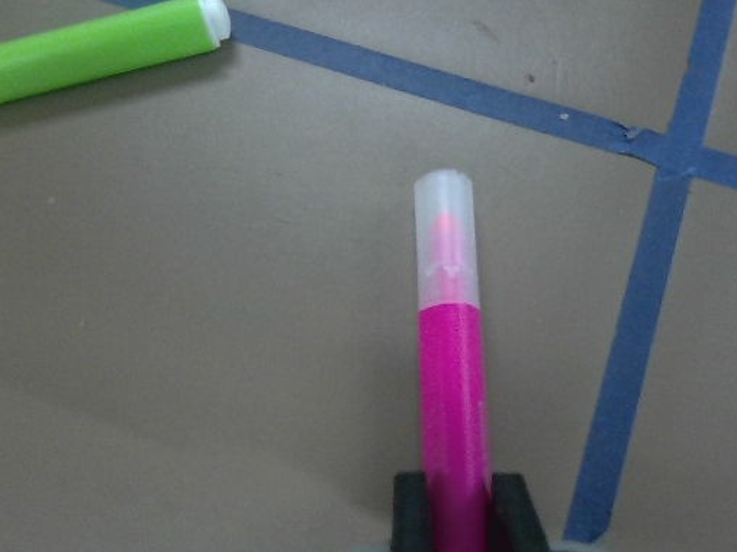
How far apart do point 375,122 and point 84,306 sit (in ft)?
0.309

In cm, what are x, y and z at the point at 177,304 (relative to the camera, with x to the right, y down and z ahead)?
(-5.1, 0.8, 18.4)

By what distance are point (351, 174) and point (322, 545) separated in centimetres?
9.8

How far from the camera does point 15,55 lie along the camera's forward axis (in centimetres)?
19.1

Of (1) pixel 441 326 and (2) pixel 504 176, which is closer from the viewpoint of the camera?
(1) pixel 441 326

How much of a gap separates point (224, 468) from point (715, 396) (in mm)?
125

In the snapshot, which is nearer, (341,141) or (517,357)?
(517,357)

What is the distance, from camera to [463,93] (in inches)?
7.64

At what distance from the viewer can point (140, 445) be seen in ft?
0.574

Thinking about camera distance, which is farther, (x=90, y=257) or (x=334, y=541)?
(x=90, y=257)

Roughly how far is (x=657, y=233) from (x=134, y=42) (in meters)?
0.154

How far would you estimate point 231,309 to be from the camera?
182 millimetres

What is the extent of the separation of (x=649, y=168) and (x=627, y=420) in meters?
0.070

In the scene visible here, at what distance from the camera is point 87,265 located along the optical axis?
0.621ft

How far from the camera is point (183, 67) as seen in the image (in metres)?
0.203

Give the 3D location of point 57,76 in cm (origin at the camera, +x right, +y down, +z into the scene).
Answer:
(-8.7, -5.6, 19.4)

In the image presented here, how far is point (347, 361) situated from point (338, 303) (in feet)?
0.052

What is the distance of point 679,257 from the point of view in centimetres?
17.6

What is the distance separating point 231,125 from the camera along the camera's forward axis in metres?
0.197

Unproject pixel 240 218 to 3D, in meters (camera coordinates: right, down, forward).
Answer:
(-0.035, -0.016, 0.189)

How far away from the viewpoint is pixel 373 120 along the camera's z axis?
194mm
